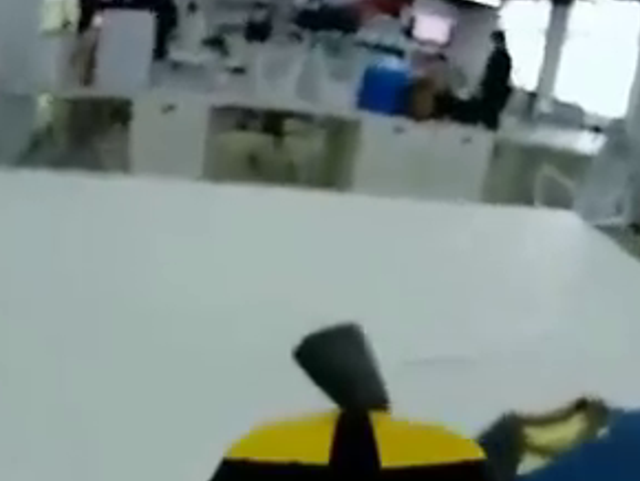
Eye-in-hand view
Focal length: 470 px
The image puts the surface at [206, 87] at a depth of 2.37 metres.
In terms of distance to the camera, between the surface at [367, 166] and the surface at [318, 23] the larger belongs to the surface at [318, 23].
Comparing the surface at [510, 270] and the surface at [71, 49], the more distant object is the surface at [71, 49].
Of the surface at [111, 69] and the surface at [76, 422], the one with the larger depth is the surface at [111, 69].
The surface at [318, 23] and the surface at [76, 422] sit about 6.45 metres from each other.
